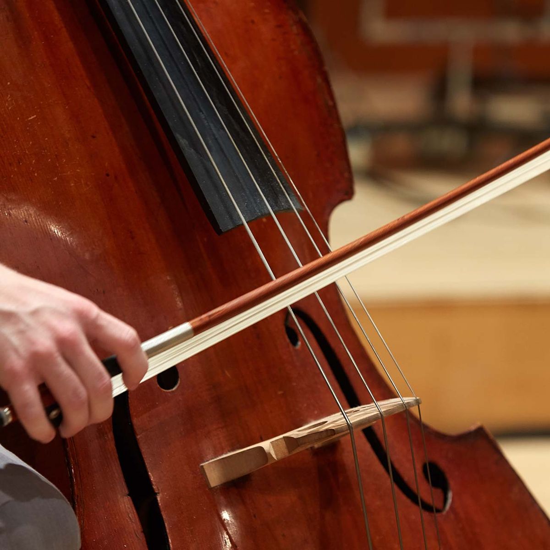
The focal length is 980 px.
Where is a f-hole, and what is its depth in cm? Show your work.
Position in the image: (369, 431)
Edge pixels: (293, 308), (440, 512)
Size in pixels = sqrt((440 - 293)^2 + (512 - 308)^2) = 251 px
Actual size ≈ 14.3 cm
Distance from the camera = focal length * actual size / size in pixels = 980 * 14.3 / 251 = 55.8 cm
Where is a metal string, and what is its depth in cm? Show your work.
Position in the image: (338, 286)
Edge pixels: (188, 2), (438, 541)
Size in pixels = sqrt((438 - 188)^2 + (541 - 2)^2) = 594 px
Actual size ≈ 34.2 cm
Distance from the camera = focal length * actual size / size in pixels = 980 * 34.2 / 594 = 56.4 cm
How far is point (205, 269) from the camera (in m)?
0.53
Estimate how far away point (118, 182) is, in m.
0.52
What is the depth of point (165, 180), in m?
0.54
